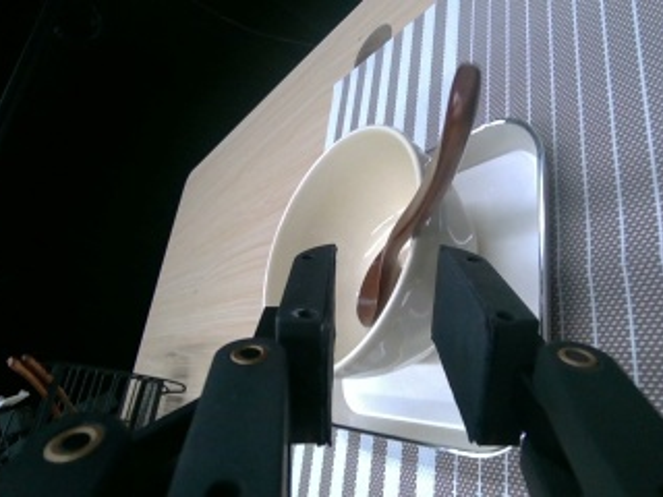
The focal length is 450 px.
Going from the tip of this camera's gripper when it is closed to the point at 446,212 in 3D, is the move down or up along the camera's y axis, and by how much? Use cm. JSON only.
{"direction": "up", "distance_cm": 2.3}

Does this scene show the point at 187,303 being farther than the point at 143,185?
No

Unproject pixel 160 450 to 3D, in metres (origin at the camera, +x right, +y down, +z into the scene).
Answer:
(-0.024, 0.028, 0.063)

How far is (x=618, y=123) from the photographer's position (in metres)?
0.184

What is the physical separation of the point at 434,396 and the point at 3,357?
1225 millimetres

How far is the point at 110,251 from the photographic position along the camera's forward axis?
1.251 meters

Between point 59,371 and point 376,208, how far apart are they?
37.2 cm

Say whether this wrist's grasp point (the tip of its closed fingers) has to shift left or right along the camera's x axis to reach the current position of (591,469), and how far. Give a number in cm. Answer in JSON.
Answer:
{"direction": "right", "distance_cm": 1.8}

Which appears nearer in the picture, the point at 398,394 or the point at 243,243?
the point at 398,394

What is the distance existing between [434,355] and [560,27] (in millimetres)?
178

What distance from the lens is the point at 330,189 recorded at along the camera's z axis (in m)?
0.253

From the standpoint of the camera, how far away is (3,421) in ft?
1.798

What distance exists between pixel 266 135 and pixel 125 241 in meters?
0.892

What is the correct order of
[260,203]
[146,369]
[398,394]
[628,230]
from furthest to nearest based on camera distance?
[146,369], [260,203], [398,394], [628,230]

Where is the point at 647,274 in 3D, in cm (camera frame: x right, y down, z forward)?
(11.3, 0.9, 15.8)

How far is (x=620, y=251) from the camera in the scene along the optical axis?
16.8 centimetres

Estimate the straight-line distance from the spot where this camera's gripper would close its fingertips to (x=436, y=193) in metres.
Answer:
0.038

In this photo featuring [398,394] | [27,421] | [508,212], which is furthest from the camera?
[27,421]

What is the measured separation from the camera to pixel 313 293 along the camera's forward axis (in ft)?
0.276

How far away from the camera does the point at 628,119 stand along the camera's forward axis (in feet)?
0.596

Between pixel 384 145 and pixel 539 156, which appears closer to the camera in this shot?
pixel 539 156

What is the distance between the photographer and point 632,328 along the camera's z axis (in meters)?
0.157

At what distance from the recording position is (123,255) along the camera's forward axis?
126.8cm

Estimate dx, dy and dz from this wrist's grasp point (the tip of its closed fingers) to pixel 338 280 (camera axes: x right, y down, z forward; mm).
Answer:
(-7, 10, 154)

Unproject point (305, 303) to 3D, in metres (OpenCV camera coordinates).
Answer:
(-0.005, 0.010, 0.080)

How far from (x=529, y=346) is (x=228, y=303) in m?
0.435

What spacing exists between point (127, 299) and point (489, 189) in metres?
1.233
